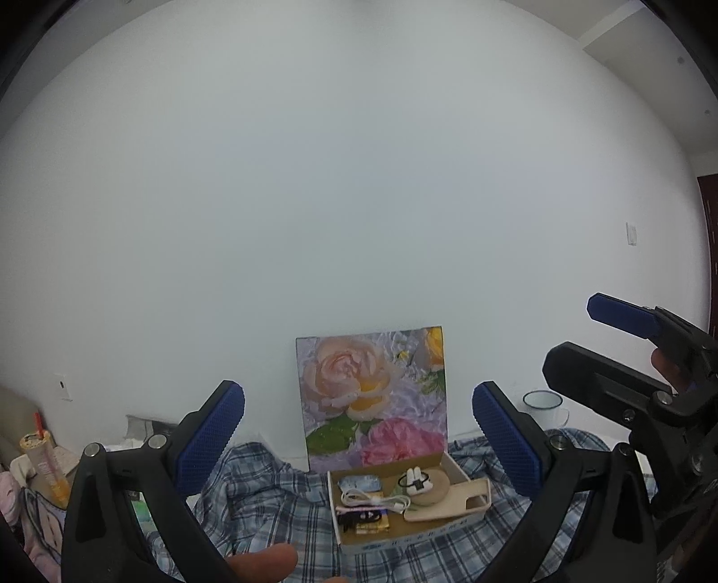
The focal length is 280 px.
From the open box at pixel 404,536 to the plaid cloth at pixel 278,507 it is 21.6 cm.
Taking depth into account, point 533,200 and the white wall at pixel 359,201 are 46.9 cm apart.
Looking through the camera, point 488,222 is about 57.8 cm away.
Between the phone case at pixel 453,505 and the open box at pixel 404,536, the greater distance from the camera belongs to the phone case.
